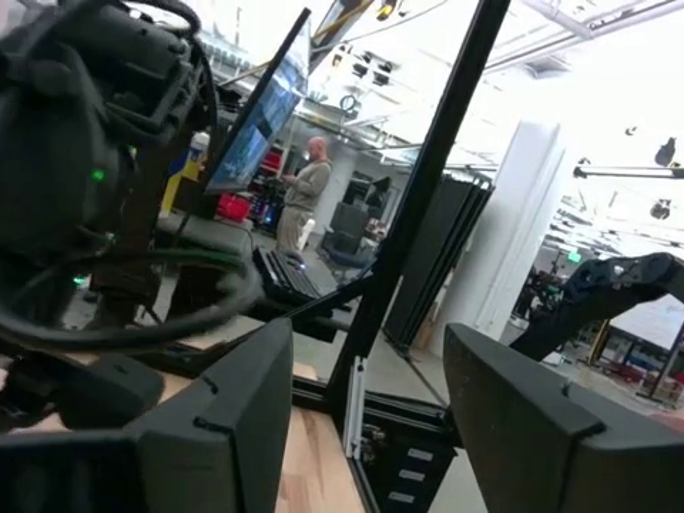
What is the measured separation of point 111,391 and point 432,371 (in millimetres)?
3660

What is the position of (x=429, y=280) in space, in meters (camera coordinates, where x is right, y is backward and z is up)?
(0.670, -3.561, -0.181)

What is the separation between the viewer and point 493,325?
3.775 metres

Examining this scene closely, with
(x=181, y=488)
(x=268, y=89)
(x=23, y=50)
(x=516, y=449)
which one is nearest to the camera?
(x=181, y=488)

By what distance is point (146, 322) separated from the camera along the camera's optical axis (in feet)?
2.254

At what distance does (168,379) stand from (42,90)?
0.541m

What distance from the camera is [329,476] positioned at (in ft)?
1.864

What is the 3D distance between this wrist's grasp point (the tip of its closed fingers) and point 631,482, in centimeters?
6.4

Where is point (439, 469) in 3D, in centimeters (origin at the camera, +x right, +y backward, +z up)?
(16.3, -76.8, -35.6)

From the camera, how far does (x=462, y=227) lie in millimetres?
3573

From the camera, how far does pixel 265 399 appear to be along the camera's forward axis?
0.249ft

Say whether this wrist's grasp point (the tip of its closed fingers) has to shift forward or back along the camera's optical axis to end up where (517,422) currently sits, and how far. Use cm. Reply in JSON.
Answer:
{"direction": "back", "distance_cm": 3.7}

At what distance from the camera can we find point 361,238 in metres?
4.605

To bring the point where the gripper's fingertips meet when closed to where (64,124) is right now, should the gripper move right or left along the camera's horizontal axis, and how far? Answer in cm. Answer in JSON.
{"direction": "left", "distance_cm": 11.2}

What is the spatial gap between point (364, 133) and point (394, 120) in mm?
351

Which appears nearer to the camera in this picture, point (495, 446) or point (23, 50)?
point (495, 446)

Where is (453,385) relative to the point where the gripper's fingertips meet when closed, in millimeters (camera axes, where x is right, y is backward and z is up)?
(16, 11, -7)

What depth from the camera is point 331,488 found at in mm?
547

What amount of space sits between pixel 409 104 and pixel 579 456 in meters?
5.269

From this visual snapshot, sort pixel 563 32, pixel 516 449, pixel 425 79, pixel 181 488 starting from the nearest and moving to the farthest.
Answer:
pixel 181 488 < pixel 516 449 < pixel 563 32 < pixel 425 79

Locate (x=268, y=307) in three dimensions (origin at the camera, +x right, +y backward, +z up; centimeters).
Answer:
(-15.8, -98.8, -10.9)

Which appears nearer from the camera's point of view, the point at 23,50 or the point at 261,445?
the point at 261,445

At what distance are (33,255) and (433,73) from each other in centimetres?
524.5

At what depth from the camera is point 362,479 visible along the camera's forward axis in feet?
1.930

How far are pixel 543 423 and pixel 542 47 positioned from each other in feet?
13.051

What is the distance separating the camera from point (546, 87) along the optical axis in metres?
3.978

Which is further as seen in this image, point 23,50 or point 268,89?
point 268,89
